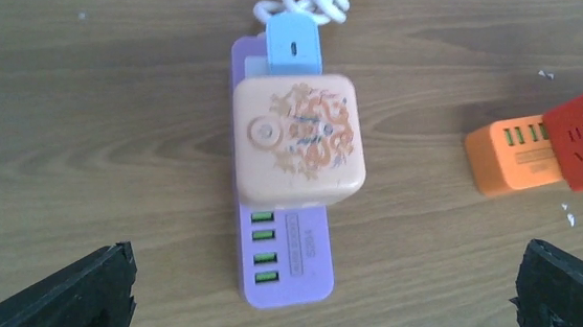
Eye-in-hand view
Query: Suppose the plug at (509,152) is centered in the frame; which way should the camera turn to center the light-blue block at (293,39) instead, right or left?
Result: Left.
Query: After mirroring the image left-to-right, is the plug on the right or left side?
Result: Left.
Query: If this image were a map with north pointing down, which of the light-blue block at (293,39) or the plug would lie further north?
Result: The plug.
